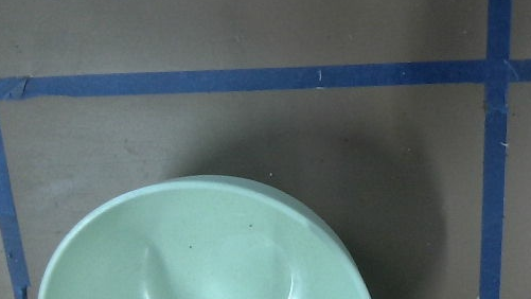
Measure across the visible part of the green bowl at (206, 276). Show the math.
Physical size ≈ 12.5 cm
Edges: (40, 284), (365, 284)
Size in pixels = 365 - 40 = 325 px
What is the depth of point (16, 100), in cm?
23.0
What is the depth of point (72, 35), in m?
0.222
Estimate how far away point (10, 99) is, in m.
0.230
